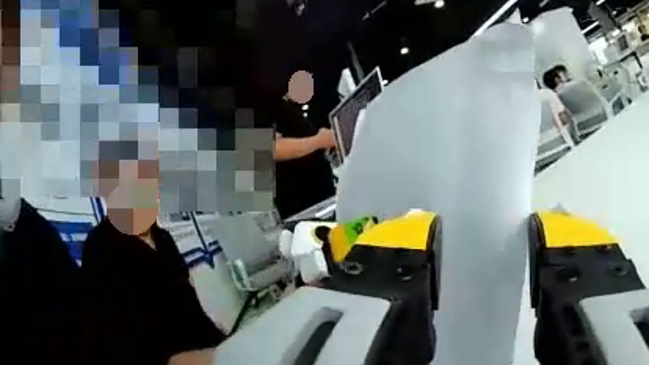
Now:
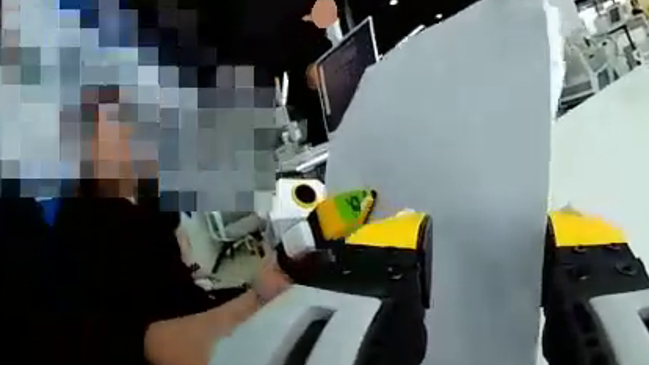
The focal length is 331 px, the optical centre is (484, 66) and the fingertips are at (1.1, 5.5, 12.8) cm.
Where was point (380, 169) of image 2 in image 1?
[384, 198]
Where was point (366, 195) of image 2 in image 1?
[373, 218]
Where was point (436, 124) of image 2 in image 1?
[428, 152]
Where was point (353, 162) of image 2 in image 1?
[360, 193]
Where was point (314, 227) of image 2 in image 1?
[326, 255]
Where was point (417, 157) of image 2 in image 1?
[414, 181]
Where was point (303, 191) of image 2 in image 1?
[321, 231]
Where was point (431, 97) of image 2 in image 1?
[423, 130]
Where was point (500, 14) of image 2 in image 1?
[482, 50]
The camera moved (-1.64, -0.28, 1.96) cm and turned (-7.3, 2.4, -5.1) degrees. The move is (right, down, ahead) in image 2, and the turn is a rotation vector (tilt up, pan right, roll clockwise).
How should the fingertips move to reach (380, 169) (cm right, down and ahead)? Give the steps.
Same point in image 1: (384, 198)
Lens distortion: too large to triangulate
Depth by eye ≈ 18.6 cm
Right of the camera ≈ -6.3 cm
Down from the camera ≈ 6.2 cm
From the fingertips = (right, down, depth) - fingertips = (-6.3, 6.2, 18.6) - (1.1, 5.5, 12.8) = (-7.4, 0.7, 5.8) cm
Between the fingers? no
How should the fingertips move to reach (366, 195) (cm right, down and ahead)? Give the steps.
Same point in image 1: (373, 218)
Lens distortion: too large to triangulate
Depth by eye ≈ 17.4 cm
Right of the camera ≈ -6.9 cm
Down from the camera ≈ 7.5 cm
From the fingertips = (right, down, depth) - fingertips = (-6.9, 7.5, 17.4) - (1.1, 5.5, 12.8) = (-8.0, 2.0, 4.6) cm
Between the fingers? no
